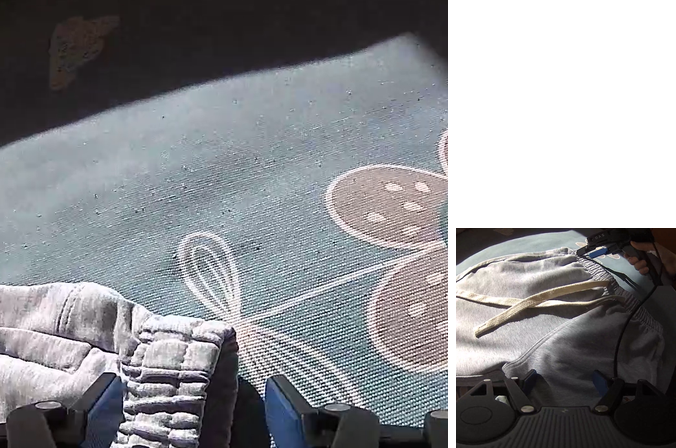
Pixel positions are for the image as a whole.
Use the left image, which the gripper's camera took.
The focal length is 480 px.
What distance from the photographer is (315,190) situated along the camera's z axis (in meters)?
0.237

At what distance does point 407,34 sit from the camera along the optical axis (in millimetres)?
299

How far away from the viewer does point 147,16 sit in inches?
15.57

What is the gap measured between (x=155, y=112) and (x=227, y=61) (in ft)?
0.207

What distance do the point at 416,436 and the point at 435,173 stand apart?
171 mm

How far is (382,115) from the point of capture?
25.8cm

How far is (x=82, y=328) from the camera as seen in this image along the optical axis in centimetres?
18.3

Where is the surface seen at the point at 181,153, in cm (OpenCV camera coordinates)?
(-2.4, -4.1, 27.5)

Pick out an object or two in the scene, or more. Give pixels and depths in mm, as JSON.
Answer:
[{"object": "waistband", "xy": [176, 393], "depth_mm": 145}]

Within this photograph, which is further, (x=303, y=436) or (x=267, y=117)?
(x=267, y=117)

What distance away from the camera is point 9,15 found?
511mm

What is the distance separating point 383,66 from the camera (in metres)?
0.284

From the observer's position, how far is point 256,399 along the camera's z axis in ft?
0.590

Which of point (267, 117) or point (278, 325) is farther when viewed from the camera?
point (267, 117)

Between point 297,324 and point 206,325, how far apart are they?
0.051 meters

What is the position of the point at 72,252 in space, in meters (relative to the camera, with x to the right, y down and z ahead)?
(-0.081, 0.015, 0.250)

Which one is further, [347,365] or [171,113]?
[171,113]

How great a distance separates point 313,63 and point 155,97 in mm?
107
